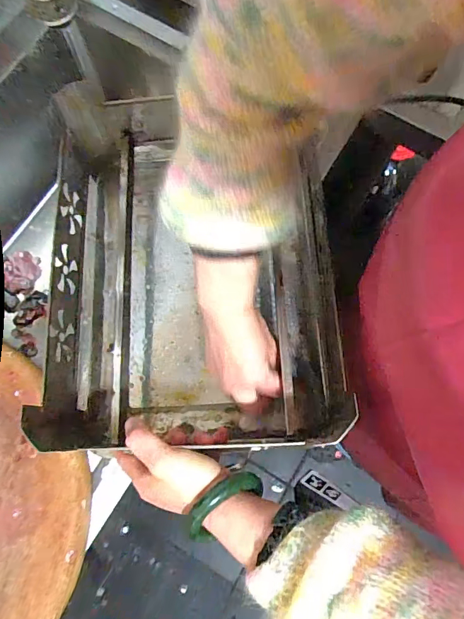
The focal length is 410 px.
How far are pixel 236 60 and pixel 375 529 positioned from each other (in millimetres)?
317

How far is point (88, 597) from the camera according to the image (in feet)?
3.762

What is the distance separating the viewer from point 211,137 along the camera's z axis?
27.8cm

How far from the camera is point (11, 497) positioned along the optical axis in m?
0.436

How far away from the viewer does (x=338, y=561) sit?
0.890ft

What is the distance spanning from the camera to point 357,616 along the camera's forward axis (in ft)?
0.818

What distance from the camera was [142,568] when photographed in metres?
1.172

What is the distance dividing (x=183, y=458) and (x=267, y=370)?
0.128m

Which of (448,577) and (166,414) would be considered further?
(166,414)

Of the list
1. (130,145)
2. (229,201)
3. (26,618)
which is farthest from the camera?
(130,145)

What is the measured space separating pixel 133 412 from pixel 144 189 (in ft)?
0.985

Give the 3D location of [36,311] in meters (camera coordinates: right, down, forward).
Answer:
(-0.368, 0.003, 0.777)

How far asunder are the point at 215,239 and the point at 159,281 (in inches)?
8.65

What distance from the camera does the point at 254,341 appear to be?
1.358 feet

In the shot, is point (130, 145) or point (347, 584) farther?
point (130, 145)

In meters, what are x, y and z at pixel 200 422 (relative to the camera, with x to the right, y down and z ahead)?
(-0.037, 0.131, 0.481)

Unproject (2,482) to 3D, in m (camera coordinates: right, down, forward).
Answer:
(-0.245, 0.184, 0.439)

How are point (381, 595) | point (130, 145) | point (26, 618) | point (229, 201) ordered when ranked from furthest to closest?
point (130, 145), point (26, 618), point (229, 201), point (381, 595)

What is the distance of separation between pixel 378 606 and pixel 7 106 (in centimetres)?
77.0

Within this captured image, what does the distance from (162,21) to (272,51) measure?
50.0cm

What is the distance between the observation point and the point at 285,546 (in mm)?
287

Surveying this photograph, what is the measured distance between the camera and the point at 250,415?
0.478m

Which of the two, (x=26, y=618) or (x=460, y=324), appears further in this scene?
(x=26, y=618)
